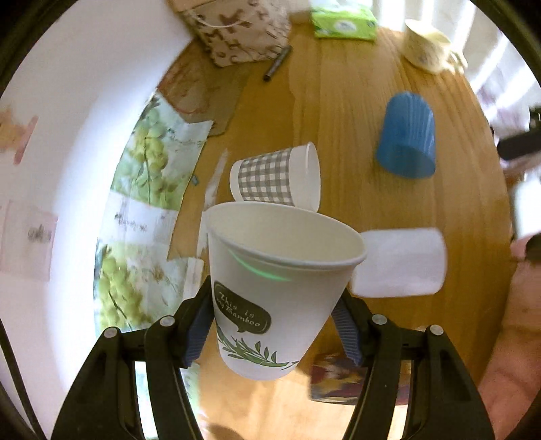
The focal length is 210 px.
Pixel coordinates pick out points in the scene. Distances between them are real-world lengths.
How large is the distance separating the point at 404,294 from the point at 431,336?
0.400ft

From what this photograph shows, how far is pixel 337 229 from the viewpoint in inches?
4.01

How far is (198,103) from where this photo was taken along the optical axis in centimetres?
31.7

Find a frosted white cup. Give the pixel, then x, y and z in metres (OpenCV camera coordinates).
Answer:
[399,262], at (0.112, 0.031, 0.154)

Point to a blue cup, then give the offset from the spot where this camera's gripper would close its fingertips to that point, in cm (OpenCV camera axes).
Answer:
(407, 135), offset (14.0, -12.8, 3.3)

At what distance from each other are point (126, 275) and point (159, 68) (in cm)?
30.9

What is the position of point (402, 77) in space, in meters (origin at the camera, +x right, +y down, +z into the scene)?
(0.229, -0.258, 0.235)

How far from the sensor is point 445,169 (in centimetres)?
19.9

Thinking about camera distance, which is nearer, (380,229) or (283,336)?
(283,336)

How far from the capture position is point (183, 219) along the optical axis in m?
0.280

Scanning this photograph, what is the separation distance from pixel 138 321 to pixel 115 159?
0.239 metres

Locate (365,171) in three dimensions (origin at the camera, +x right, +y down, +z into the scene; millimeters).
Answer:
(114, -67, 229)

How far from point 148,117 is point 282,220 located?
0.866ft

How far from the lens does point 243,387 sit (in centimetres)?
21.4

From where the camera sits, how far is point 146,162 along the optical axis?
0.248 m

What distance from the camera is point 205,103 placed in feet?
1.031

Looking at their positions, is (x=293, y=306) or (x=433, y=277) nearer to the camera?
(x=293, y=306)

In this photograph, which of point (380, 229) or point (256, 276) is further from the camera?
point (380, 229)

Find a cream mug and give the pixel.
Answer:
[427, 46]

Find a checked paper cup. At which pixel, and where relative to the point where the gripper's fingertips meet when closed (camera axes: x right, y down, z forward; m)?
[276,176], offset (0.005, -0.081, 0.057)

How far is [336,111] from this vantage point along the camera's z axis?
25.3 cm
